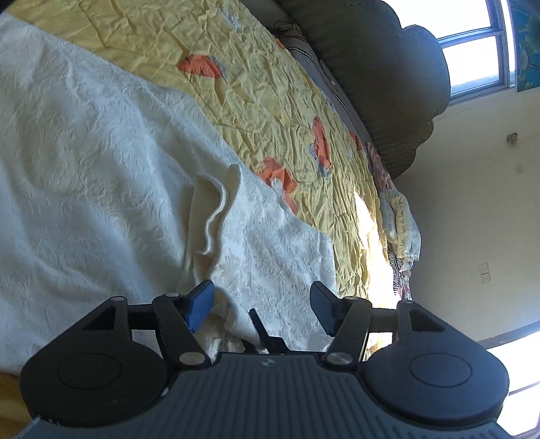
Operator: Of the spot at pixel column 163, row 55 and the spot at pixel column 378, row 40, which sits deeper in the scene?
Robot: the spot at pixel column 378, row 40
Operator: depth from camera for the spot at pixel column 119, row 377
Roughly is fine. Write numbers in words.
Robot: two inches
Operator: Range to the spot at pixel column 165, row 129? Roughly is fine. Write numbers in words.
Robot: eight inches
